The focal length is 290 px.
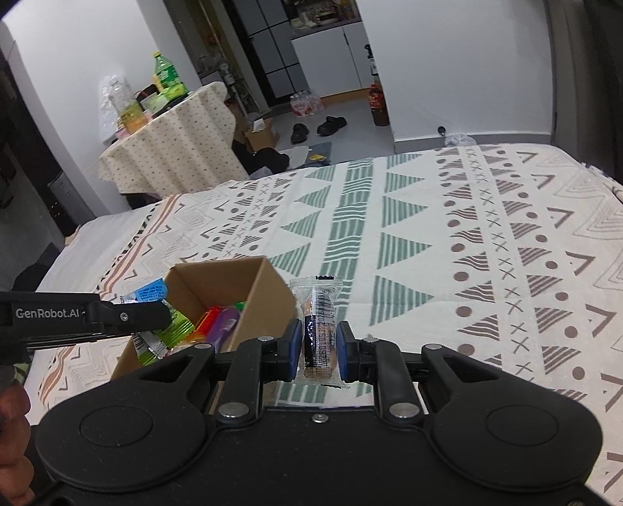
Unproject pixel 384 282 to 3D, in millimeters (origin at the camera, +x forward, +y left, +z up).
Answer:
(351, -80, -32)

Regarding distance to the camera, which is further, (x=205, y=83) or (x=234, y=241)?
(x=205, y=83)

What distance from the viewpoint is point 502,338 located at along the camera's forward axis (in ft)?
0.809

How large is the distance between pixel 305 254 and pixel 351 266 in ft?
0.283

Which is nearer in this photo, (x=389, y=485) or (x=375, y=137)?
(x=389, y=485)

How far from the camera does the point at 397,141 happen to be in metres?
1.458

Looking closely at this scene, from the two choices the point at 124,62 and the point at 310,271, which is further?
the point at 124,62

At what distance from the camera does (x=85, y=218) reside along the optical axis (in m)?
1.726

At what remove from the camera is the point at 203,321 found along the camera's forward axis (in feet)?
1.190

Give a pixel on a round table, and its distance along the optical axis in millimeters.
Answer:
(175, 148), 847 millimeters

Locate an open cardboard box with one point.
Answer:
(253,288)

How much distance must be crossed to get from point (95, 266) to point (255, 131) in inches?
64.18

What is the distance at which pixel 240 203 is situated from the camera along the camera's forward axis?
0.643 m

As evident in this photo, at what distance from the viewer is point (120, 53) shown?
1202 millimetres

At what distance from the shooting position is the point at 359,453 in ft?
0.146

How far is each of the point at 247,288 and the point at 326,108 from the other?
8.226 ft

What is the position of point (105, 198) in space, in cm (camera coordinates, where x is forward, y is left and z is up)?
(143.2, 133.9, 36.6)

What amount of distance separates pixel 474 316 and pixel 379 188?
298 mm

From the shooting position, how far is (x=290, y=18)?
87.99 inches

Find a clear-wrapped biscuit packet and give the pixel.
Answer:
(317, 327)

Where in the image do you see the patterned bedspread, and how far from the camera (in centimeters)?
(428, 234), 38.4 centimeters
